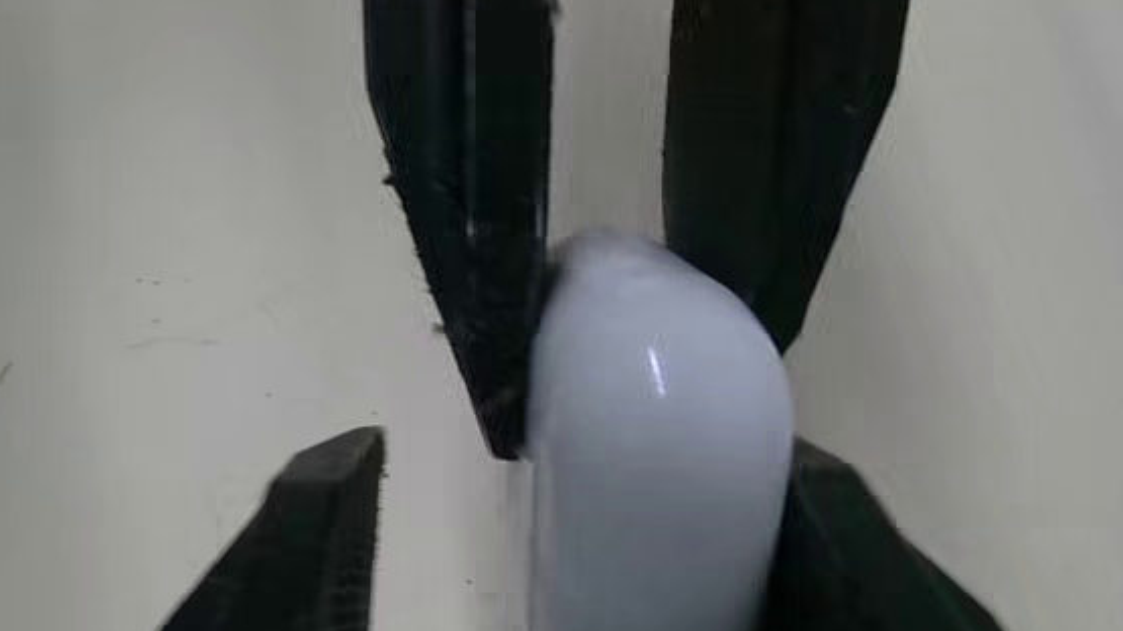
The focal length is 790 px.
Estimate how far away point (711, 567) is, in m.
0.067
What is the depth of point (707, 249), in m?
0.077
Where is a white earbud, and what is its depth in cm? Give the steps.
Pixel: (662, 425)
Edge pixels: (534, 503), (779, 516)
Size in pixels = sqrt((779 - 534)^2 + (516 - 503)^2) = 245 px
Physical size: about 2.1 cm
Depth = focal length * physical size / size in pixels = 790 * 2.1 / 245 = 6.8 cm
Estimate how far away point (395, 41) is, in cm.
6.4
